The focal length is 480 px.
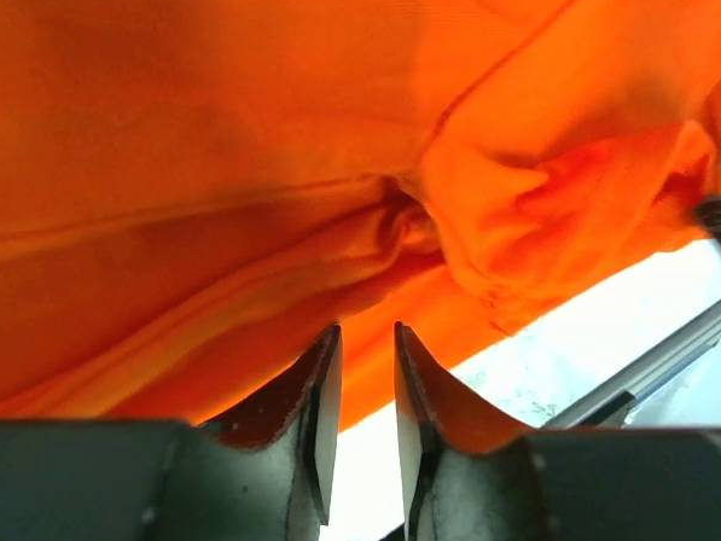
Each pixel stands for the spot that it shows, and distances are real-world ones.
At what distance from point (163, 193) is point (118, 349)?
3.8 cm

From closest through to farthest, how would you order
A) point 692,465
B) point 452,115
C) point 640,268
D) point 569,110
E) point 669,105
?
point 692,465 → point 452,115 → point 569,110 → point 669,105 → point 640,268

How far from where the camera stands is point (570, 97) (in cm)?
15.6

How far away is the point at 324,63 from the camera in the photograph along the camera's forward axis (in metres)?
0.104

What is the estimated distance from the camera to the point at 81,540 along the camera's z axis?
0.101ft

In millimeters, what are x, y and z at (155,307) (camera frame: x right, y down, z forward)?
(-50, 9, 115)

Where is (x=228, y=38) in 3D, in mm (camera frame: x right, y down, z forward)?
(-25, -45, 92)

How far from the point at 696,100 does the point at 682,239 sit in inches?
2.56

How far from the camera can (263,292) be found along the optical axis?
127mm

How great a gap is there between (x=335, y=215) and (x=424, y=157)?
2.9 centimetres

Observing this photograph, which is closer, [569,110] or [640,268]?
[569,110]

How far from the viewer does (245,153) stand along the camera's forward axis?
0.349 ft

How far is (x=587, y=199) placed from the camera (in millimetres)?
163

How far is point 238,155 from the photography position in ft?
0.346

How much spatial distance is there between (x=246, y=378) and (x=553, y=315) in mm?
187

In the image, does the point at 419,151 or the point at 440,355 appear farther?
the point at 440,355

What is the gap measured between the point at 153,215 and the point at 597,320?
0.286 m

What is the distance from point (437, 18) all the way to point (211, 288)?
0.083m

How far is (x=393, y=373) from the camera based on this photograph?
0.623 feet

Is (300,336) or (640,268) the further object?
(640,268)

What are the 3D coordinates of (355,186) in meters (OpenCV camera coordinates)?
(-0.001, -0.023, 0.131)

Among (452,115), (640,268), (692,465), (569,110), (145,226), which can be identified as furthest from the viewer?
(640,268)

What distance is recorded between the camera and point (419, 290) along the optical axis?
0.170 meters
